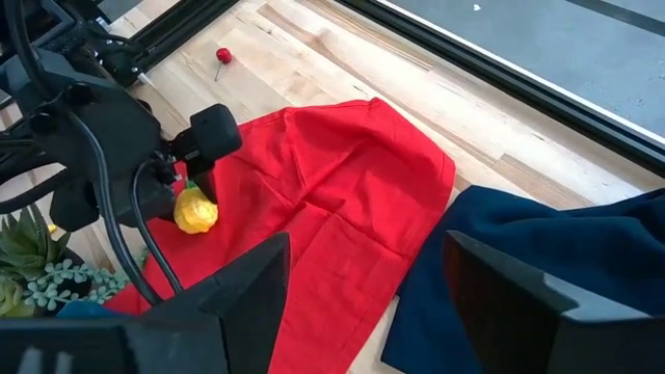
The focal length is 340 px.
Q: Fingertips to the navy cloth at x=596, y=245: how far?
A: 0.295 m
